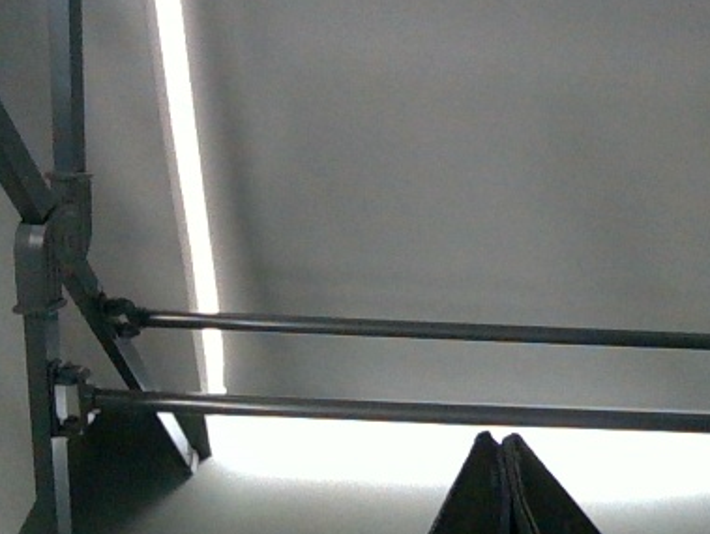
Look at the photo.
> Is the separation between the point at 44,193 and the camera under 50 inches? Return a boolean.
true
> whats closer to the camera the point at 555,493 or the point at 158,0
Reply in plain English.
Out of the point at 555,493 and the point at 158,0, closest to the camera is the point at 555,493.
> Between the point at 62,201 and the point at 135,341, what's closest to the camera? Reply in plain English.
Between the point at 62,201 and the point at 135,341, the lens is nearest to the point at 62,201.
> Give me the depth of the point at 60,186. Reply in plain English.
Measured from the camera, the point at 60,186 is 36.2 inches away.
> If I'm looking through this camera, how far away is the point at 72,386? Reply in plain English.
The camera is separated from the point at 72,386 by 37.4 inches.
